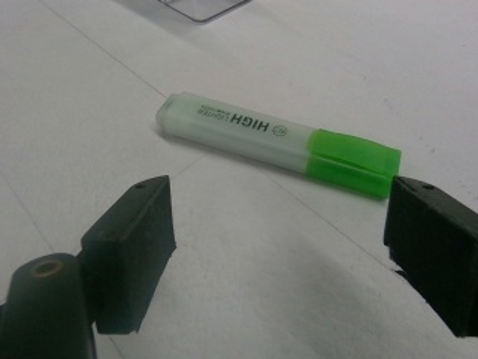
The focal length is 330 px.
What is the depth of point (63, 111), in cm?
18.7
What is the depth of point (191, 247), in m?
0.135
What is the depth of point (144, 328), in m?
0.117
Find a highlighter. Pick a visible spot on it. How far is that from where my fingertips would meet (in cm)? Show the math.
Where the fingertips would meet: pixel (276, 198), depth ≈ 11.2 cm
Highlighter: pixel (274, 142), depth ≈ 15.2 cm
Ahead = object depth − fingertip depth = 15.2 − 11.2 = 4.0 cm
Right of the fingertips ≈ 0.2 cm
Down from the fingertips ≈ -2.3 cm
Distance = √(ahead² + right² + down²) = √(4.0² + 0.2² + (-2.3)²) = 4.6 cm
